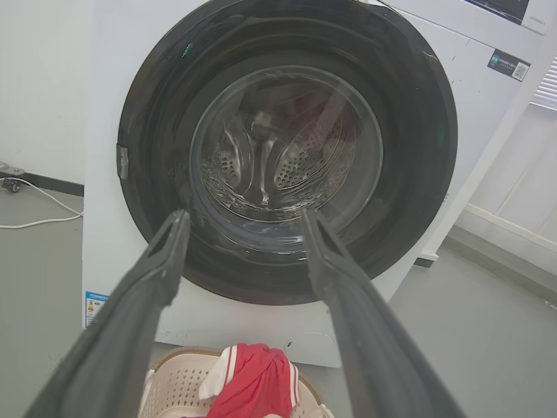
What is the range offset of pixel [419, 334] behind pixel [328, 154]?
Approximately 47.6 cm.
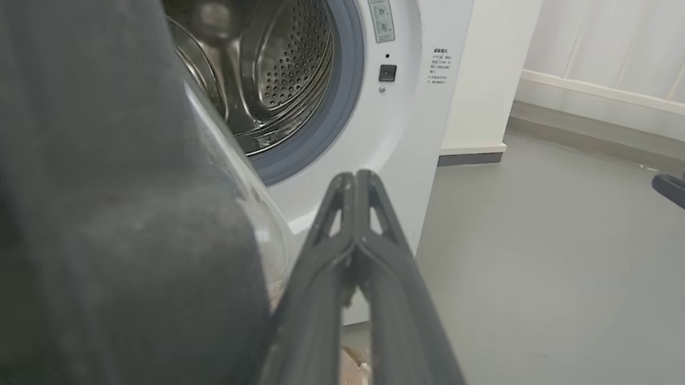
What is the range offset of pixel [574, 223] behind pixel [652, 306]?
Approximately 25.7 cm.
